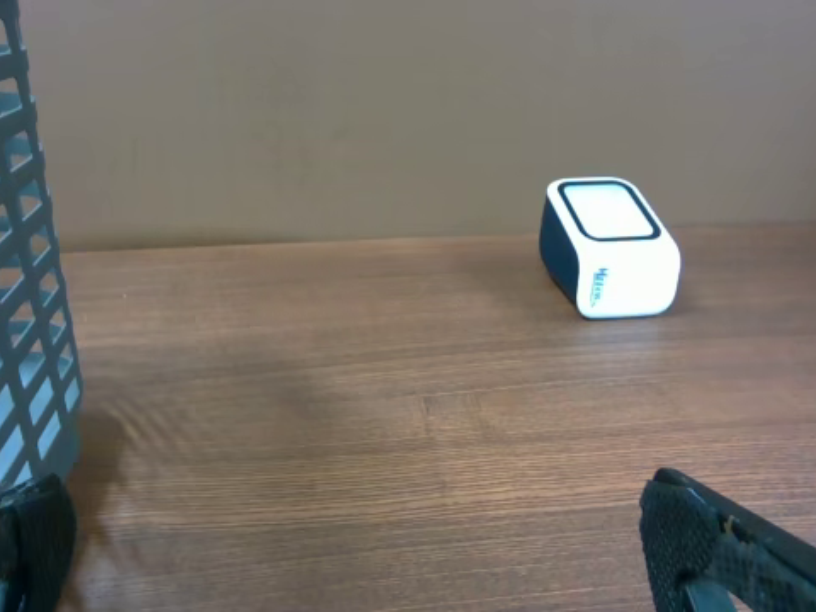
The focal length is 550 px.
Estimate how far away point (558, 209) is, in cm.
49.2
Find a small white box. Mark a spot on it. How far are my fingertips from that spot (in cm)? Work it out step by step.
Where the fingertips would meet: pixel (357, 502), depth ~ 9.5 cm
Small white box: pixel (609, 254), depth ~ 45.0 cm
Forward = object depth - fingertip depth = 45.0 - 9.5 = 35.5 cm
Right of the fingertips ~ 20.2 cm
Down from the fingertips ~ -7.7 cm
Straight-line distance = sqrt(forward**2 + right**2 + down**2) = sqrt(35.5**2 + 20.2**2 + (-7.7)**2) = 41.6 cm
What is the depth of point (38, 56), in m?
0.522
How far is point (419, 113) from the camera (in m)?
0.571
